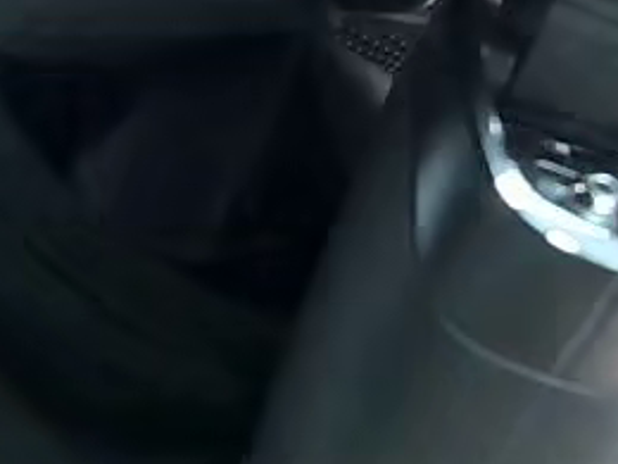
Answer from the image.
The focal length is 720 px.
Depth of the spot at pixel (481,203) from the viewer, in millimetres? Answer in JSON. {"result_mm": 53}
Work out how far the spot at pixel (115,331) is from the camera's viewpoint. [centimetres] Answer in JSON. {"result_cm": 8.7}
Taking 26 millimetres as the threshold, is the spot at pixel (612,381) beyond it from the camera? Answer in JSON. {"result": true}
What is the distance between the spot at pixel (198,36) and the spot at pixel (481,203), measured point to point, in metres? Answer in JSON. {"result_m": 0.033}
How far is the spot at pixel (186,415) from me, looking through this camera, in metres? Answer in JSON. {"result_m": 0.090}
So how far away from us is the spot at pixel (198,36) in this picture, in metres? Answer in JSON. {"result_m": 0.068}
